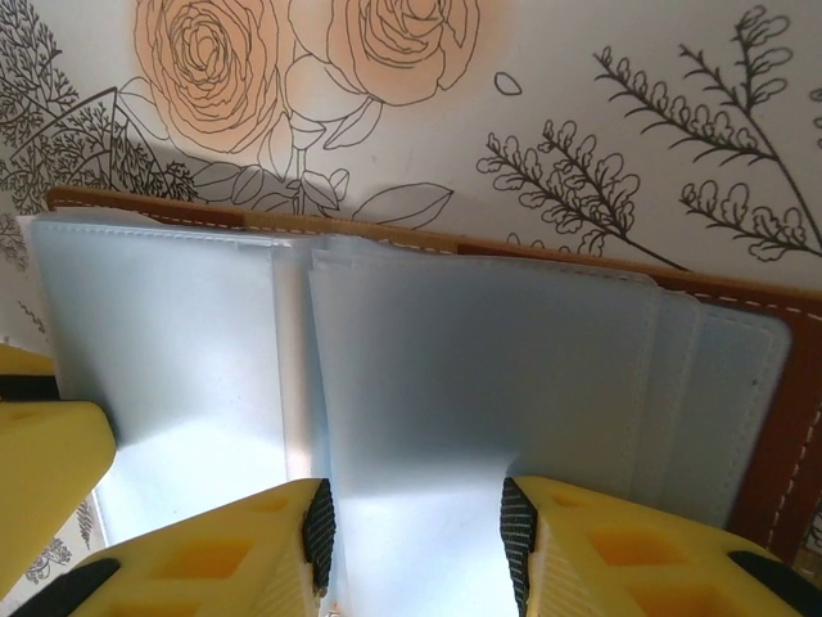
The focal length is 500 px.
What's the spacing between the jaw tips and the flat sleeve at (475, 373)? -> 2.8 centimetres
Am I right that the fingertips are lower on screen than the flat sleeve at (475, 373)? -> yes
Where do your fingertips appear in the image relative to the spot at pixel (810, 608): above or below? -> above
